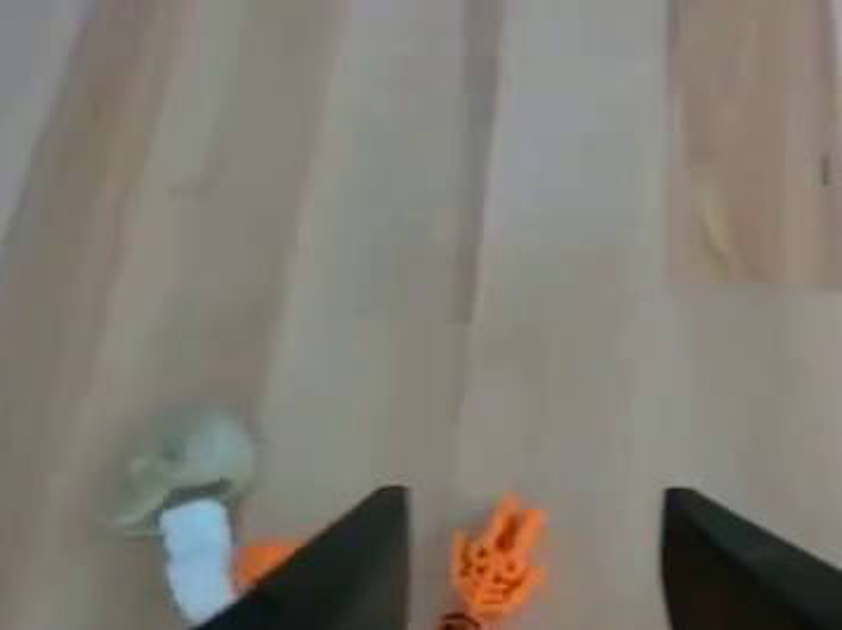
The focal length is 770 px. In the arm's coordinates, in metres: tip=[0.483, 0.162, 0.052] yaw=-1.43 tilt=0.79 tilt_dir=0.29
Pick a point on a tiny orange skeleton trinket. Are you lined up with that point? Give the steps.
Tiny orange skeleton trinket: at (496, 572)
Spot straight below the gripper: (564, 596)
Error right in the image ≈ -0.013 m
Error up in the image ≈ 0.004 m
Image right, in the arm's axes = (cos(yaw), sin(yaw)) = (cos(-1.43), sin(-1.43)) = (0.140, -0.990)
Image up, in the arm's axes = (-sin(yaw), cos(yaw)) = (0.990, 0.140)
Move = error right × image right + error up × image up = -0.013 × (0.140, -0.990) + 0.004 × (0.990, 0.140) = (0.002, 0.013) m
Goal = tip + move = (0.483, 0.162) + (0.002, 0.013) = (0.485, 0.175) m
Distance to move = √(0.002² + 0.013²) = 0.013 m
Lined up (within 0.02 m)? 0.013 < 0.02, so yes
